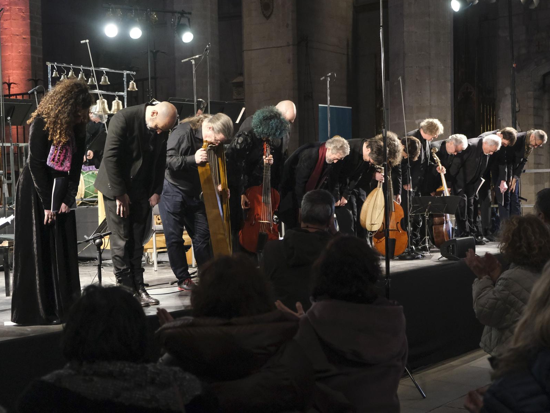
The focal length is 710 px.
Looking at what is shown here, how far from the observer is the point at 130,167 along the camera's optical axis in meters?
5.32

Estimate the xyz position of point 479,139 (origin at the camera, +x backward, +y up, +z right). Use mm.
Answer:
(-9620, 913, 2784)

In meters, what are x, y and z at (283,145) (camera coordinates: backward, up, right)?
(-6.43, 0.55, 0.07)

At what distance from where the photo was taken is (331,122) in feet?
45.7

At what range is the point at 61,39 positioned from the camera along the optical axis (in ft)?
70.0

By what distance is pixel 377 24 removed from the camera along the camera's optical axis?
58.2 ft

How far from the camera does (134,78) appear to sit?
2046 centimetres

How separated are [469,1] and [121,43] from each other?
41.2 ft

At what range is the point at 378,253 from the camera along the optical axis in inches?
110

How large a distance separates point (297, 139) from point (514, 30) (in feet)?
21.9

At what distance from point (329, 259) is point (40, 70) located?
52.6ft

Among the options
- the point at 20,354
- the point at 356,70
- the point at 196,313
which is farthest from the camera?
the point at 356,70

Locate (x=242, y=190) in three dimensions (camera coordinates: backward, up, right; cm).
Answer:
(-626, 14, -28)

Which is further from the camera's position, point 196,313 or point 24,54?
point 24,54

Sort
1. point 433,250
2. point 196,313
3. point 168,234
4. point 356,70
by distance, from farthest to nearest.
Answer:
point 356,70 > point 433,250 > point 168,234 > point 196,313

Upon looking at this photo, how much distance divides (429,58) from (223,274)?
1013 cm

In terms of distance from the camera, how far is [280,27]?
14.5 metres

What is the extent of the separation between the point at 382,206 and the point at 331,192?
2.15ft

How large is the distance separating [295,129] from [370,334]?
13.2 meters

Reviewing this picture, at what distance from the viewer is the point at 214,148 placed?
5711 mm

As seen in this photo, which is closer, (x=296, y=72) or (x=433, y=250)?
(x=433, y=250)

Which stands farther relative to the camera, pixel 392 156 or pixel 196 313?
pixel 392 156

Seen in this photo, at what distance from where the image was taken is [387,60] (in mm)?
18766
